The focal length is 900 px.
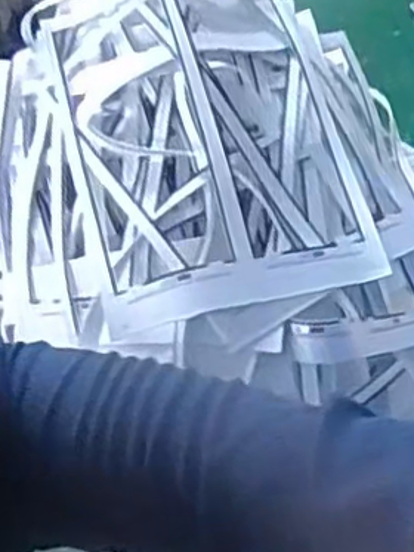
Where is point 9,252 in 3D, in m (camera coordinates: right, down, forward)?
(-0.187, -0.022, 0.871)

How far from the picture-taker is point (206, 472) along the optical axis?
0.330 metres

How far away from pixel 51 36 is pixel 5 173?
5.20 inches

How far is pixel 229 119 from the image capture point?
774 mm

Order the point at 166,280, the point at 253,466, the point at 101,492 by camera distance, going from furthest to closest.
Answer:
1. the point at 166,280
2. the point at 101,492
3. the point at 253,466

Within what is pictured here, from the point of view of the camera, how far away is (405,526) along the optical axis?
10.40 inches

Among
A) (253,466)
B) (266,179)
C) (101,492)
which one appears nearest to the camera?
(253,466)

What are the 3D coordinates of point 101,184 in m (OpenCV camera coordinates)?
(-0.087, -0.075, 0.753)

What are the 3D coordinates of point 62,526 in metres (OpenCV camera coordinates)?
(-0.062, 0.108, 0.389)

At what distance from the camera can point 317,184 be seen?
772 millimetres

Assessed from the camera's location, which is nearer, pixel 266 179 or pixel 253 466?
pixel 253 466

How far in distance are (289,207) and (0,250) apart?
0.299 m

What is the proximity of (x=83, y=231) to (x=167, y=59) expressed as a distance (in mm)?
162

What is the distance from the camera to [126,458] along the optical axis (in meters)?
0.355

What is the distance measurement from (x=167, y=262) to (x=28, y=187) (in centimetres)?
19.2

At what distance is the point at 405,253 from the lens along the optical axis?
2.549 feet

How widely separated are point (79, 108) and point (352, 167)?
24.5 centimetres

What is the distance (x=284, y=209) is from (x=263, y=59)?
0.525 ft

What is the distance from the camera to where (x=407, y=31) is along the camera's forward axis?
2426 millimetres

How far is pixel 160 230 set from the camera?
723 millimetres

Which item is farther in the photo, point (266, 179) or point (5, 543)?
point (266, 179)

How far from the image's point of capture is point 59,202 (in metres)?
0.812
